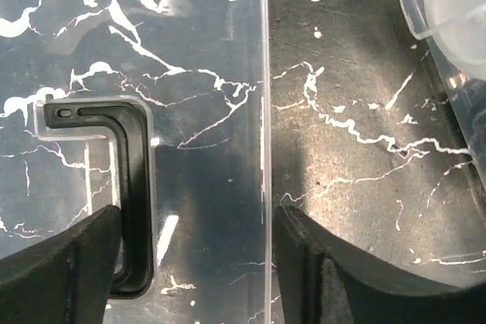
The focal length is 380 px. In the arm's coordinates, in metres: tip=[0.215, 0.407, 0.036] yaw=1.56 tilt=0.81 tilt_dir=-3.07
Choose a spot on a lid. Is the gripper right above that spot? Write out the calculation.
Lid: pixel (198, 78)
Spot straight below the gripper: (201, 204)
Error right in the picture ~ -0.002 m
Error up in the picture ~ 0.053 m
Picture right, in the arm's axes = (cos(yaw), sin(yaw)) = (cos(1.56), sin(1.56)) = (0.011, 1.000)
Picture up, in the arm's axes = (-sin(yaw), cos(yaw)) = (-1.000, 0.011)
Move = error right * picture right + error up * picture up = -0.002 * (0.011, 1.000) + 0.053 * (-1.000, 0.011) = (-0.053, -0.001) m
Target = tip + move = (0.215, 0.407) + (-0.053, -0.001) = (0.162, 0.406) m
Length of the move = sqrt((-0.053)**2 + (-0.001)**2) = 0.053 m
Lined up (within 0.02 m)? 0.053 >= 0.02, so no
